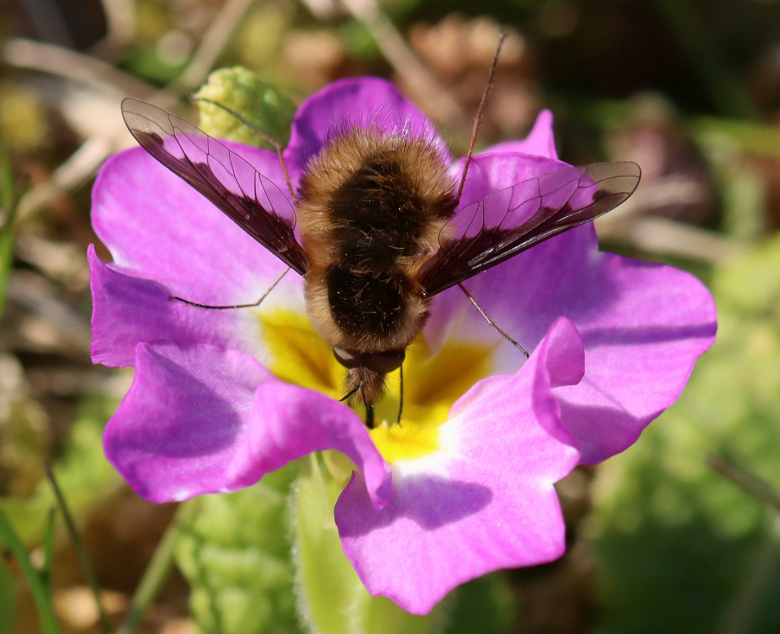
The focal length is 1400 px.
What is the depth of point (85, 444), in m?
0.091
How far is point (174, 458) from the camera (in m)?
0.061
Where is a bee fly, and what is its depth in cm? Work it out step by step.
Location: (379, 227)
Edges: (141, 145), (617, 203)
Apparent span = √((617 - 141)² + (203 - 145)²) = 480 px
True span ≈ 2.2 cm
Distance = focal length × true span / apparent span = 1400 × 2.2 / 480 = 6.4 cm
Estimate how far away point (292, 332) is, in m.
0.072
